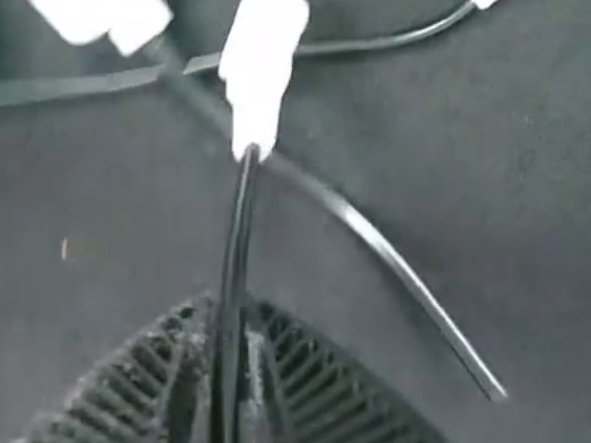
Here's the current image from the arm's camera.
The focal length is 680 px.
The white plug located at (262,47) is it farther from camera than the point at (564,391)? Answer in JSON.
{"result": false}
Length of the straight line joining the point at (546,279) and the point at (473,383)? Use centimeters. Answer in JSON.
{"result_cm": 3.8}
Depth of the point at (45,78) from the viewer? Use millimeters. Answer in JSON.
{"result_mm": 172}
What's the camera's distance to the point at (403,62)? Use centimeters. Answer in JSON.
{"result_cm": 18.0}
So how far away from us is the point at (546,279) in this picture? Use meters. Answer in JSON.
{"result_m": 0.202}
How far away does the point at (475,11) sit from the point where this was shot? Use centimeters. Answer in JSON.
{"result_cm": 17.8}
